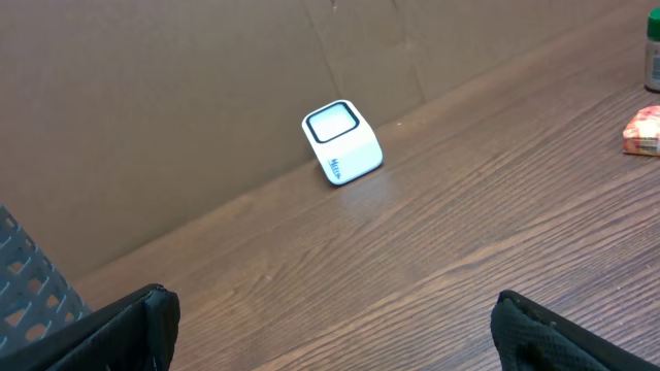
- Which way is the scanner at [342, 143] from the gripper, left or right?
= right
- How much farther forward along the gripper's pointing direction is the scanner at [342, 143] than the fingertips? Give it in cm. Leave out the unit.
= 38.4
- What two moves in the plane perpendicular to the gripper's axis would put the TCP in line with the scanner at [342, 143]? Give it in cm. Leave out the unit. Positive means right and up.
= [1.6, -8.4]
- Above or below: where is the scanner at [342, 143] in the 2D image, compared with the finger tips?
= above
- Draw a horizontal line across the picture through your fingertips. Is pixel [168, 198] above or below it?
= above
